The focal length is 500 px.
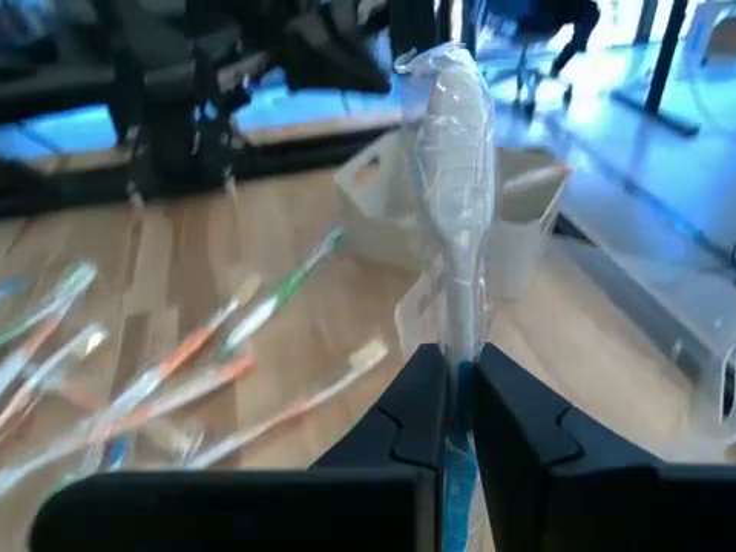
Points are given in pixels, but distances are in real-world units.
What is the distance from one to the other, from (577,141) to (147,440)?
2.832 meters

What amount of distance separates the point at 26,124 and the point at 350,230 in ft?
2.114

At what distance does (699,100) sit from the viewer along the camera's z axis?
297.3 cm

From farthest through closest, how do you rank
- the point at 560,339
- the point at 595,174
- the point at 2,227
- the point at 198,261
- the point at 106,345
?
the point at 595,174 → the point at 2,227 → the point at 198,261 → the point at 106,345 → the point at 560,339

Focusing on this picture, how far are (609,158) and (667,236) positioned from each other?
73.6 centimetres

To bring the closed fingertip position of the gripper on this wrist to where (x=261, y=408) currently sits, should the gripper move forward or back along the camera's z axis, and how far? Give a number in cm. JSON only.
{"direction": "forward", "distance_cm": 25.0}

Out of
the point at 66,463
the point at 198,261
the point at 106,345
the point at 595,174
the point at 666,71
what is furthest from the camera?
the point at 666,71

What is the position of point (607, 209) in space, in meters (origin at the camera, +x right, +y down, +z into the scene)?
(1.068, -0.297, 2.113)

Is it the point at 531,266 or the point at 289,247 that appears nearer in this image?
the point at 531,266

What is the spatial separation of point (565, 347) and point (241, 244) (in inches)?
13.13

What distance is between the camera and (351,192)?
476 millimetres

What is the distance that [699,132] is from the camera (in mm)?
2653

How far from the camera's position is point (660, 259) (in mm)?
1807

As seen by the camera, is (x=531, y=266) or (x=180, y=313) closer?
(x=531, y=266)

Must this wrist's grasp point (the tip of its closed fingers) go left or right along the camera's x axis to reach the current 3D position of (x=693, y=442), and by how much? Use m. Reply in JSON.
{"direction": "right", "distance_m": 0.187}

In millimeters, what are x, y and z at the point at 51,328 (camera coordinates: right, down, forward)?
(-262, 44, 436)

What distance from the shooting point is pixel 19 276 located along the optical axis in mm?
508

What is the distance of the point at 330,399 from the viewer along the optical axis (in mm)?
360

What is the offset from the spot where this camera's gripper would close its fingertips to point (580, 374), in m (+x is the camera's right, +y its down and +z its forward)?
(0.137, 0.055, 0.247)

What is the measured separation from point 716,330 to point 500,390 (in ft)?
1.056

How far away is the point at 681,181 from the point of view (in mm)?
2248

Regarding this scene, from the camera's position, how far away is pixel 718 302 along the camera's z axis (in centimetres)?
30.8

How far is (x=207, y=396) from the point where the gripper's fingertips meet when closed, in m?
0.303

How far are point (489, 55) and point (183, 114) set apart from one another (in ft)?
9.879

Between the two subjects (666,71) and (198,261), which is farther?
(666,71)

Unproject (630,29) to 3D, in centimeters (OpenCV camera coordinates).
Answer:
(193.5, -181.5, 346.1)

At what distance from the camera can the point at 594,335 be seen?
15.12 inches
